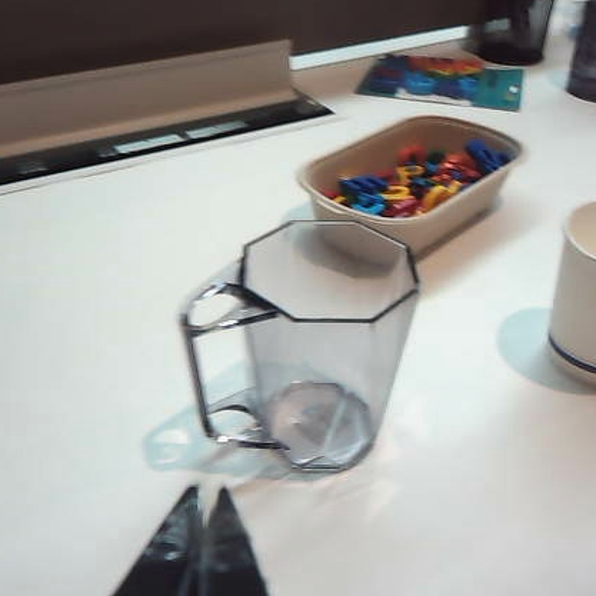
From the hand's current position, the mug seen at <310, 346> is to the right.
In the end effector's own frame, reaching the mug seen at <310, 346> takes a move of 25 mm right, 82 mm down and 149 mm forward.
